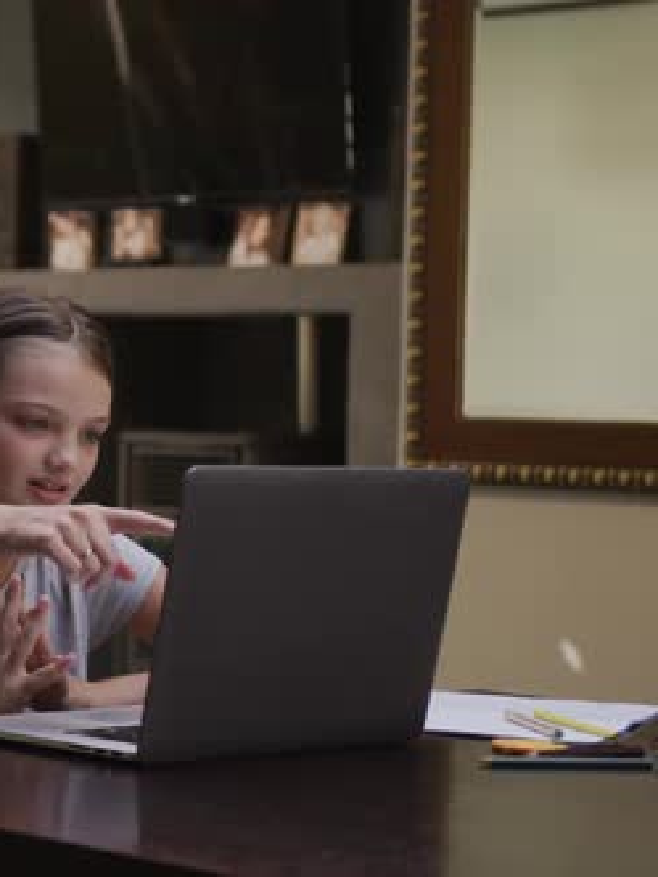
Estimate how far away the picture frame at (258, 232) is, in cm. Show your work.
Edges: (231, 239), (288, 239)
Real span parallel to the image plane: about 11.9 cm
Apparent span = 288 - 231 = 57 px
Focal length: about 3420 px
Depth = focal length * real span / apparent span = 3420 * 11.9 / 57 = 714.0 cm
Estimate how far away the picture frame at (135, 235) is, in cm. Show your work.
Edges: (134, 206), (134, 264)
Real span parallel to the image plane: about 12.6 cm
Apparent span = 264 - 206 = 58 px
Depth = focal length * real span / apparent span = 3420 * 12.6 / 58 = 743.0 cm
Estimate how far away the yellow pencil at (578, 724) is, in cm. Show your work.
Edges: (533, 712), (614, 735)
Real span parallel to the image plane: about 7.5 cm
Apparent span = sqrt((614 - 533)^2 + (735 - 712)^2) = 84 px
Depth = focal length * real span / apparent span = 3420 * 7.5 / 84 = 305.4 cm
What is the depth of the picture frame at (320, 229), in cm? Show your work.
Edges: (320, 200), (320, 266)
Real span parallel to the image plane: about 13.5 cm
Apparent span = 266 - 200 = 66 px
Depth = focal length * real span / apparent span = 3420 * 13.5 / 66 = 699.5 cm
